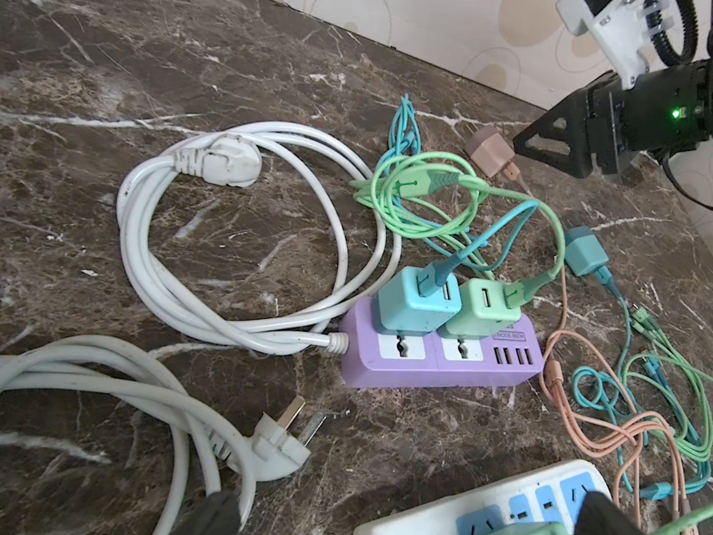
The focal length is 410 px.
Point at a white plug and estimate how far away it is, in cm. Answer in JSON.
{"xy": [228, 163], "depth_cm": 27.2}
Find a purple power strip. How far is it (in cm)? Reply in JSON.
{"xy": [429, 360], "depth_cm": 27.7}
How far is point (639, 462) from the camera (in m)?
0.344
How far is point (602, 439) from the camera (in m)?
0.362
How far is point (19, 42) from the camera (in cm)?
27.6
